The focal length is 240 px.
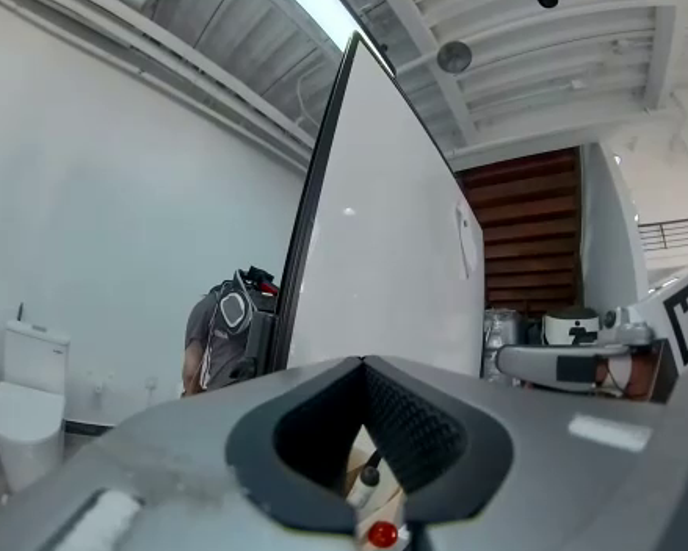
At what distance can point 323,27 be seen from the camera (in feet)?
2.64

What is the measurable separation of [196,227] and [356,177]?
1711 millimetres

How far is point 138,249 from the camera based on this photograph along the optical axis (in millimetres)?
1310

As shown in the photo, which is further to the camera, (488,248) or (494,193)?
(488,248)

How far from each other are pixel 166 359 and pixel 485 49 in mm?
3075

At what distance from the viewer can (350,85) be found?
0.32 meters

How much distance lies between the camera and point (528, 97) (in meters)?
1.21

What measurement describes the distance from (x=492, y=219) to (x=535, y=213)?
0.45 metres

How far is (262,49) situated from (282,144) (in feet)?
2.85

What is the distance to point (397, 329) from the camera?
42.8cm

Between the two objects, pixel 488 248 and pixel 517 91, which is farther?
pixel 488 248

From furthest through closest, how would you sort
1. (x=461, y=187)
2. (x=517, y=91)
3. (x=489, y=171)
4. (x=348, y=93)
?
(x=461, y=187), (x=489, y=171), (x=517, y=91), (x=348, y=93)

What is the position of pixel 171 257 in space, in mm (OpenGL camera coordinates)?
(-1229, 90, -1485)

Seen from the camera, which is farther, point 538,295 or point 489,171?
point 538,295

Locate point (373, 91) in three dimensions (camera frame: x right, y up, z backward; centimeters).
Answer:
(5.8, 35.9, -37.4)

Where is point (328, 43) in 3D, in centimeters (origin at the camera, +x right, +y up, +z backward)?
(-10.4, 132.5, -96.1)

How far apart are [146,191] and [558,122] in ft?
10.40

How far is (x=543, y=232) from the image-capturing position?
6.723 feet

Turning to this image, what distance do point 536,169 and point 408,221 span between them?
2250mm

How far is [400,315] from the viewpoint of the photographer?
1.434 ft

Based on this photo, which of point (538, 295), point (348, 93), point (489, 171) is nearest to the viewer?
point (348, 93)

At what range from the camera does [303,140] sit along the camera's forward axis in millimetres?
1813

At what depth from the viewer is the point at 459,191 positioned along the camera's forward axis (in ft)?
2.72
